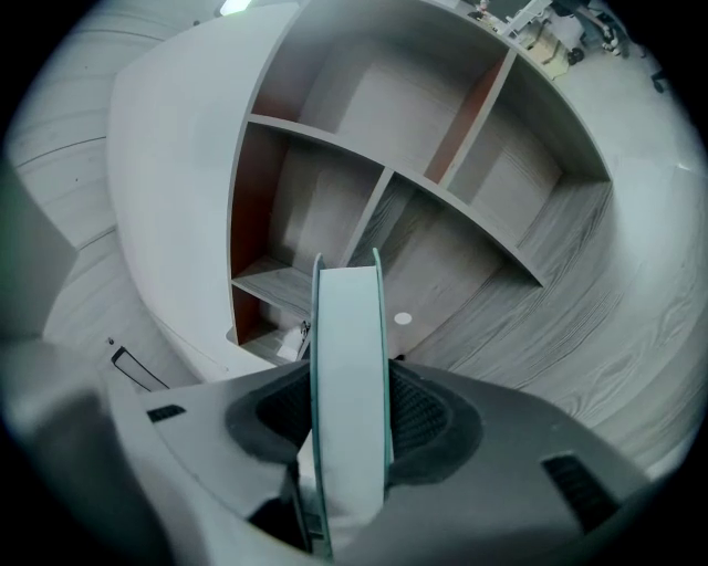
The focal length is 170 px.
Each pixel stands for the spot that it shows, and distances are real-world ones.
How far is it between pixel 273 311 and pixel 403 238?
454 millimetres

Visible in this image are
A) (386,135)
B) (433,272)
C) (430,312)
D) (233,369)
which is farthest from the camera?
(233,369)

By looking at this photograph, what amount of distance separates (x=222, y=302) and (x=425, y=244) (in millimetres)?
693

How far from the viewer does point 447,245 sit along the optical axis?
340 mm

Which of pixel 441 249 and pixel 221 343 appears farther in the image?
pixel 221 343

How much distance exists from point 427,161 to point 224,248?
0.543 metres

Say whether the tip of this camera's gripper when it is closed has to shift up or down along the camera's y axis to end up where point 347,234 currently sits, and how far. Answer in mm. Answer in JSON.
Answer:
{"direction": "up", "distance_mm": 153}

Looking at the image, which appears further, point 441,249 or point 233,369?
point 233,369

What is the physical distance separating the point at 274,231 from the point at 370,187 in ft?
0.784

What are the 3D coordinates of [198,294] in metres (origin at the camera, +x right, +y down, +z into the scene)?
(-0.624, 0.057, 0.528)

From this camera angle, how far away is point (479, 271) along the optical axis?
360 millimetres

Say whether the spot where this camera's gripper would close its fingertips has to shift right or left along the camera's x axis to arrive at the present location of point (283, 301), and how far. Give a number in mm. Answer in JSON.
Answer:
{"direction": "left", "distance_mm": 144}

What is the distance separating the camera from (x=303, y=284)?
40.2 cm

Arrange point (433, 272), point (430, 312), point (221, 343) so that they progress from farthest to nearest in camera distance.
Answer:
point (221, 343), point (430, 312), point (433, 272)

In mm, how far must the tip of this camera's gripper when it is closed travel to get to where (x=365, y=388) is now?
31

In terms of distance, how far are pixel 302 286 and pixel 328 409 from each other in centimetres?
34.5

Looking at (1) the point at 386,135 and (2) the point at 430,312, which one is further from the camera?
(2) the point at 430,312

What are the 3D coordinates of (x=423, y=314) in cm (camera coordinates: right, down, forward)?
(19.9, 9.8, 45.4)

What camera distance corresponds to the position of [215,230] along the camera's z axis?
0.374 m

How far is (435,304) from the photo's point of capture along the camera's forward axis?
1.410 ft

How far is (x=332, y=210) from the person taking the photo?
332 millimetres

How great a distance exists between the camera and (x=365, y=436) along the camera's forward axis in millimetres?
68

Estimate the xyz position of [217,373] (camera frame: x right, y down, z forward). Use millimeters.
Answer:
(-1122, 765, 1043)

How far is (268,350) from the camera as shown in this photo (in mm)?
519

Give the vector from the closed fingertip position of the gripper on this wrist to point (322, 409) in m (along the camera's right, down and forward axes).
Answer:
(-0.009, 0.015, -0.032)

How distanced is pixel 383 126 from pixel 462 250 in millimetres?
304

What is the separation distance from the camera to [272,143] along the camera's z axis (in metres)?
0.241
